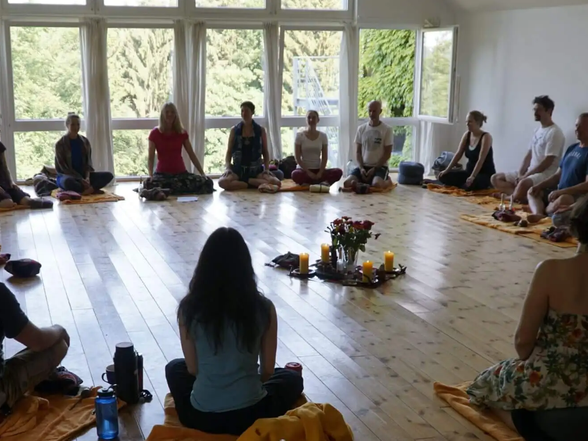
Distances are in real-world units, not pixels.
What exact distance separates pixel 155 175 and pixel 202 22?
7.61 feet

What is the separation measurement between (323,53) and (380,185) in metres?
2.39

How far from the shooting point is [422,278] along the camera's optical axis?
572 cm

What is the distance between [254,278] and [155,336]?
1.62 metres

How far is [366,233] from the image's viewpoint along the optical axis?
217 inches

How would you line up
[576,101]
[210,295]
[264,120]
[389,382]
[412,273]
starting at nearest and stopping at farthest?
[210,295] < [389,382] < [412,273] < [576,101] < [264,120]

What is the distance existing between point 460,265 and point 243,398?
3.37m

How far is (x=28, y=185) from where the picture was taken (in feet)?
32.1

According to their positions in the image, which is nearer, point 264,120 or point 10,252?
point 10,252

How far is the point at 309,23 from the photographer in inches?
422

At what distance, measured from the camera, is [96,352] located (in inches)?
164

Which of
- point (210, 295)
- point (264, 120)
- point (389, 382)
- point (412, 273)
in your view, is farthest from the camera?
point (264, 120)

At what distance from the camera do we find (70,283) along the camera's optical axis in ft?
17.8

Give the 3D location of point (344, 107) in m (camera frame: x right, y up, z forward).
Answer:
(0.68, 1.54, 11.04)

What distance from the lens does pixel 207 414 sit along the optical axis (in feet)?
10.2

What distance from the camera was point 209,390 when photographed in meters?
3.08

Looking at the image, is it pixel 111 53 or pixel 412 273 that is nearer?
pixel 412 273

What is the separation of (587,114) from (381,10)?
4.30 m

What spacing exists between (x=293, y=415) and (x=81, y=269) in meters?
3.15

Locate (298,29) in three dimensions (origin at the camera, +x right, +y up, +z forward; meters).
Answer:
(0.06, 2.54, 10.77)

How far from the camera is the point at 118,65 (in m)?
10.1

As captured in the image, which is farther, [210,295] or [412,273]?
[412,273]

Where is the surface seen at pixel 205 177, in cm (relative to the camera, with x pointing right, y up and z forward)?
(-102, 49, 933)
